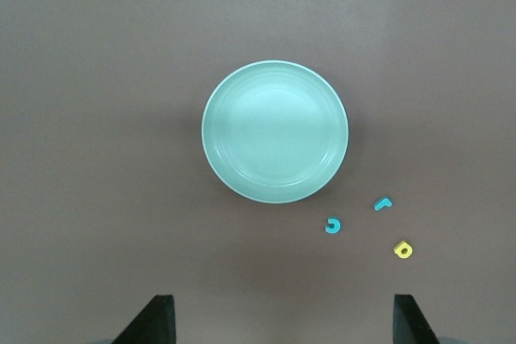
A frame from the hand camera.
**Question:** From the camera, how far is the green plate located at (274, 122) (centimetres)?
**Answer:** Roughly 51.9 centimetres.

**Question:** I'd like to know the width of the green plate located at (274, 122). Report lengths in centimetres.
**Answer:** About 19.7 centimetres.

